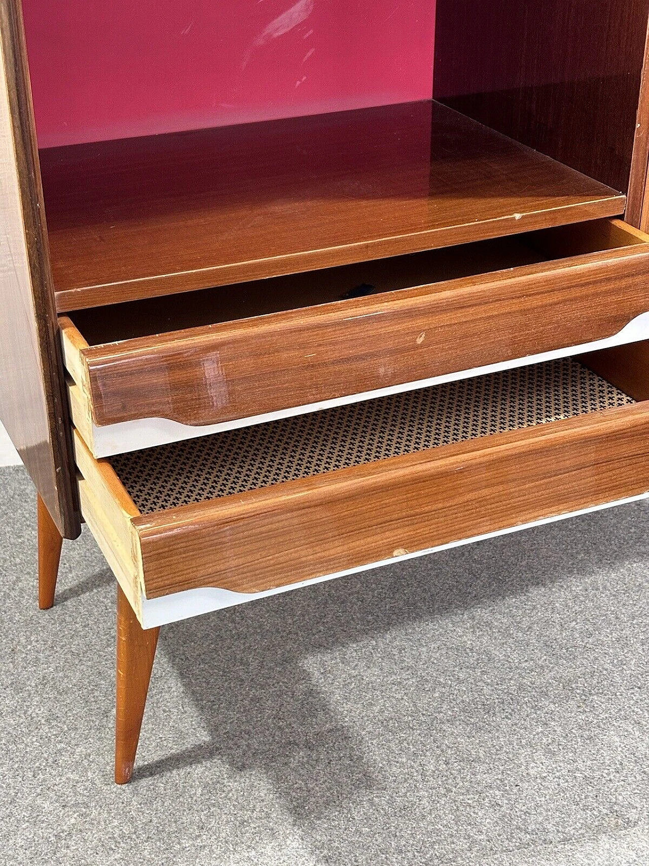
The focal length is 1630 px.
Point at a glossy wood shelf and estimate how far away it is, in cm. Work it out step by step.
Position in the image: (292, 201)
Edges: (49, 222), (620, 197)
Apparent size = √((620 − 49)² + (222 − 197)²) = 572 px
Real size ≈ 63.7 cm
Distance = focal length × real size ÷ apparent size = 1630 × 63.7 ÷ 572 = 181.5 cm
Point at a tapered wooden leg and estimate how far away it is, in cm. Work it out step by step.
Position in the image: (131, 683)
Edges: (120, 588), (122, 784)
Apparent size = √((122 − 120)² + (784 − 588)²) = 196 px
Real size ≈ 20.5 cm
Distance = focal length × real size ÷ apparent size = 1630 × 20.5 ÷ 196 = 170.5 cm
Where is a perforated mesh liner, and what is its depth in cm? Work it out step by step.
Position in the image: (361, 432)
Edges: (127, 484), (616, 389)
Apparent size = √((616 − 127)² + (484 − 389)²) = 498 px
Real size ≈ 55.6 cm
Distance = focal length × real size ÷ apparent size = 1630 × 55.6 ÷ 498 = 182.0 cm
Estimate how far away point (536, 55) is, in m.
1.89
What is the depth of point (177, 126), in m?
2.02
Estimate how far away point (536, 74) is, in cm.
189.7
